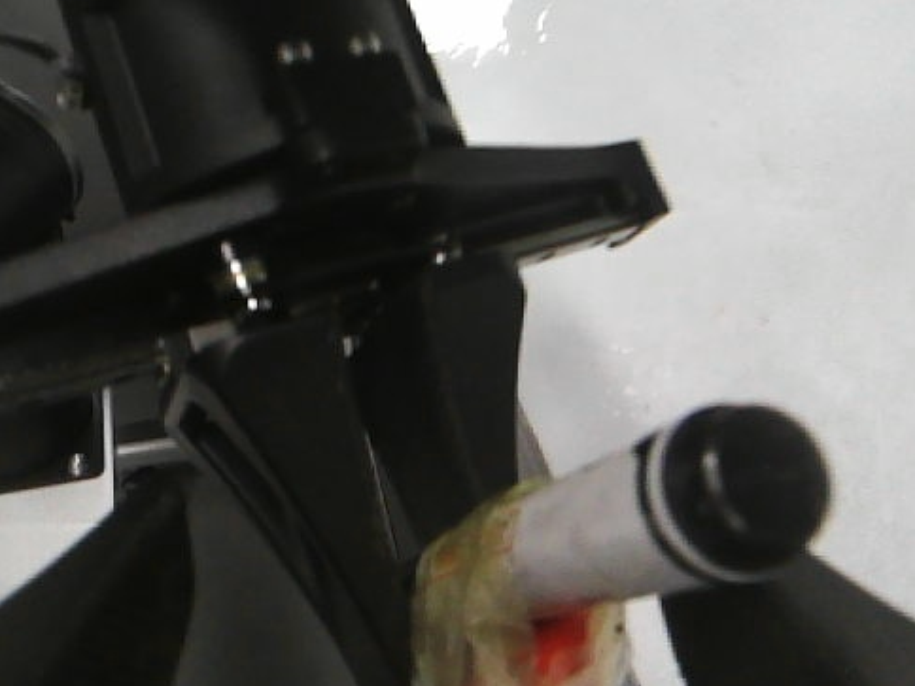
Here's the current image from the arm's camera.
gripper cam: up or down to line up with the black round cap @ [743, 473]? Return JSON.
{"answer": "up"}
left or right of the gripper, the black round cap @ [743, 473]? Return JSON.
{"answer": "right"}
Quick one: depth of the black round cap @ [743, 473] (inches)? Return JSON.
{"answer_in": 3.1}
